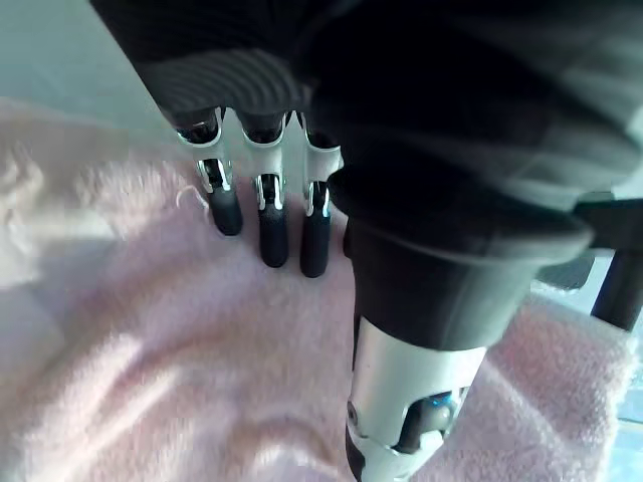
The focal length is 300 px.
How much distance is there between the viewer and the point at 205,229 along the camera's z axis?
0.141m

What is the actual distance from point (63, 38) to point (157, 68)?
0.152 meters

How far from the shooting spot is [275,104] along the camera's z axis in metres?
0.075

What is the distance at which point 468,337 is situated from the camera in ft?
0.199

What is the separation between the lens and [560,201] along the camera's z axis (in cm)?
5.3

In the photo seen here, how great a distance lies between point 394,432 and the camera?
0.252ft

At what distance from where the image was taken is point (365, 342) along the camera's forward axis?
0.241 ft

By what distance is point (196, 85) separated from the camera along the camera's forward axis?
0.241ft

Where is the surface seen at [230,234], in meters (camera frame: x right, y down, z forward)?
(-0.047, -0.007, 0.143)

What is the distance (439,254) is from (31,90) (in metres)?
0.206

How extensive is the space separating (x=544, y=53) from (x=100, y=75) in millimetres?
191

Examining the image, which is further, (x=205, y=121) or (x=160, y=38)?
(x=205, y=121)

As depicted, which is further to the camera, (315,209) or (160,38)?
(315,209)

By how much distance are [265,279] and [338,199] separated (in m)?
0.090

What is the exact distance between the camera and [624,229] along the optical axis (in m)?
0.141

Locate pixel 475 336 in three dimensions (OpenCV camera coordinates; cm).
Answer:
(2.9, 1.8, 6.1)

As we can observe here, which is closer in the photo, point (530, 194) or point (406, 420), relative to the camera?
point (530, 194)
